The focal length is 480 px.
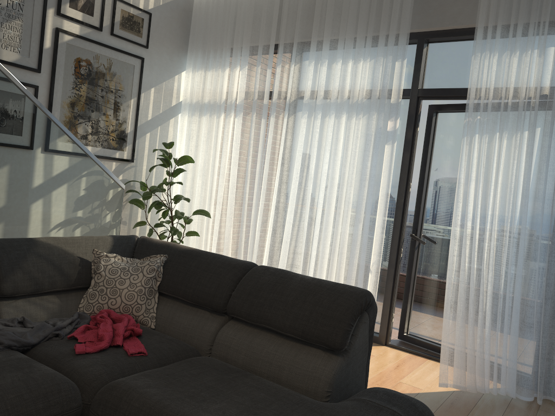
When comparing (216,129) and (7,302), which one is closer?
(7,302)

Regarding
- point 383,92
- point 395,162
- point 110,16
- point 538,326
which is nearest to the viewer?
point 538,326

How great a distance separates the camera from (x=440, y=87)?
3725 mm

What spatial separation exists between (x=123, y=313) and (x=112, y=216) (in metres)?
0.86

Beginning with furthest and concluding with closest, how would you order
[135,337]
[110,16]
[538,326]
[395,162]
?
1. [110,16]
2. [395,162]
3. [538,326]
4. [135,337]

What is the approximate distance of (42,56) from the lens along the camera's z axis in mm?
3765

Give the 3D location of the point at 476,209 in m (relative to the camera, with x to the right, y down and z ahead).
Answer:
(1.31, 0.01, 3.17)

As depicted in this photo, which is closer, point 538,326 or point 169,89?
point 538,326

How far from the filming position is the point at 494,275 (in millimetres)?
3117

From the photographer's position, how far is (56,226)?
9.20 ft

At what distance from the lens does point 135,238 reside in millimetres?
3005

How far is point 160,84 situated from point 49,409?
3.66 metres

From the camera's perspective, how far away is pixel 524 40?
10.3 feet

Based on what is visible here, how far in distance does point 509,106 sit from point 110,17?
3.31 metres

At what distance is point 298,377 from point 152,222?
10.6ft

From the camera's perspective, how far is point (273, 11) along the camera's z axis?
441cm

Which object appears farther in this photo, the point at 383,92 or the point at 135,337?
the point at 383,92

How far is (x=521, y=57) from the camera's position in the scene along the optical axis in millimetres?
3126

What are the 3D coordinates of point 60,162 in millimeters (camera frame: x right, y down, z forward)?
(-1252, -265, 2779)

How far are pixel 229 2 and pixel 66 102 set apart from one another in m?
1.77

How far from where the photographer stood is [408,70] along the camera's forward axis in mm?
3873

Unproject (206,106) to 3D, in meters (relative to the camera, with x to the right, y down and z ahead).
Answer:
(-0.69, -0.99, 4.69)

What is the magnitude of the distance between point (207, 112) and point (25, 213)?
2.37 m
